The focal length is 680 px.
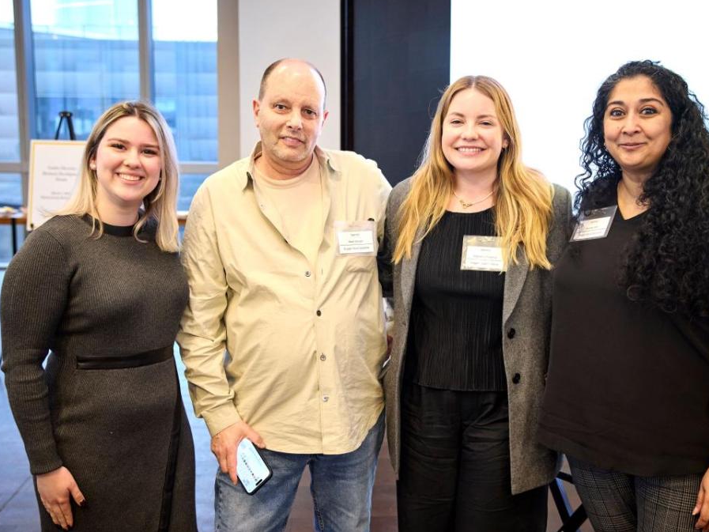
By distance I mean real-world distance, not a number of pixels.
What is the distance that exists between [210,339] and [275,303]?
193 millimetres

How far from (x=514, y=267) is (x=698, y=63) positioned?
1565 mm

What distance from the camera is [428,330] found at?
173cm

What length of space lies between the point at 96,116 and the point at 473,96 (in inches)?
344

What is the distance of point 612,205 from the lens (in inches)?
62.1

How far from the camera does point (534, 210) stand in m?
1.71

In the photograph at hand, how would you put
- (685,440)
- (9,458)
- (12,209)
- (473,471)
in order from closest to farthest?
(685,440)
(473,471)
(9,458)
(12,209)

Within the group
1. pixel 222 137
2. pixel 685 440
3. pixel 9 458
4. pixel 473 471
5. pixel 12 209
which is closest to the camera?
pixel 685 440

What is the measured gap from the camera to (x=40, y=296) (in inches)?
61.7

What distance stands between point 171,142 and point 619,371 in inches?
49.7

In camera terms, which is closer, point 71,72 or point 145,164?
point 145,164

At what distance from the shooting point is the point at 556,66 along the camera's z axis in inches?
127

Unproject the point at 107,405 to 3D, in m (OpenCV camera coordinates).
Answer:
(-0.59, 0.33, 1.65)

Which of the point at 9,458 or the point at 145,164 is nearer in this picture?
the point at 145,164

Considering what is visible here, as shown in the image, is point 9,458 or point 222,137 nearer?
point 9,458

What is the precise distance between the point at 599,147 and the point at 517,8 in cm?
218

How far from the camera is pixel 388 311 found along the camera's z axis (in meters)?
2.55

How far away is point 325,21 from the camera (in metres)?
5.12

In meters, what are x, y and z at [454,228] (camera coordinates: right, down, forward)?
(0.26, -0.10, 1.74)

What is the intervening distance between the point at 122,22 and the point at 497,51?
282 inches

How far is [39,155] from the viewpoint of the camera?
467 cm

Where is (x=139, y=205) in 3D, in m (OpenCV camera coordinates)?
(-0.56, -0.16, 1.79)

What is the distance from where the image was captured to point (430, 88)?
4.54m
